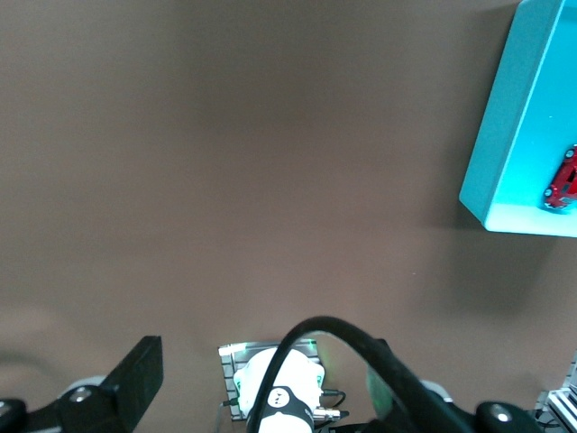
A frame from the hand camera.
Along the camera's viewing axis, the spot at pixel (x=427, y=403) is 9.3 centimeters out.
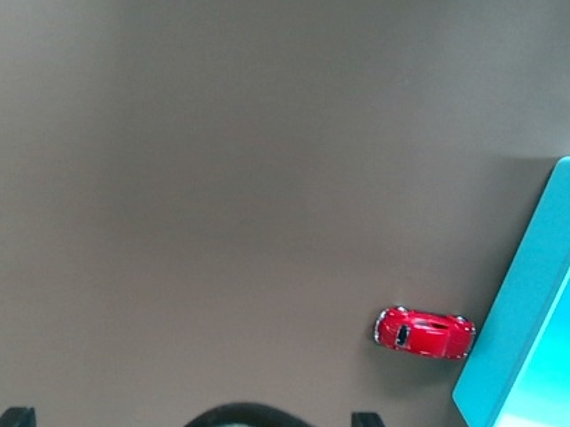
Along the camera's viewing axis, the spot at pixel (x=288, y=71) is 50.3 centimeters out.
